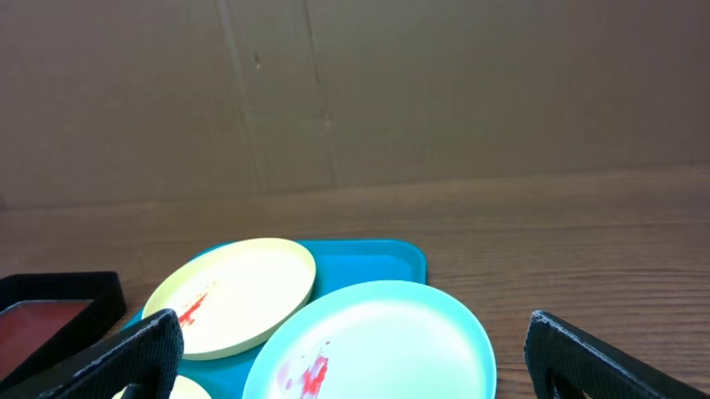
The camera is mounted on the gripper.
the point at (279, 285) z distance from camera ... 40.3cm
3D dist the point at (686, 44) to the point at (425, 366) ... 54.9cm
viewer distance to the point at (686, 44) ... 47.5cm
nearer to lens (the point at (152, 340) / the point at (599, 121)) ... the point at (152, 340)
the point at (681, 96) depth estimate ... 50.0cm
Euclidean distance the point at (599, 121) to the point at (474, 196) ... 21.7cm
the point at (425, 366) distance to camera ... 27.5cm
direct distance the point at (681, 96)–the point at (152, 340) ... 68.2cm
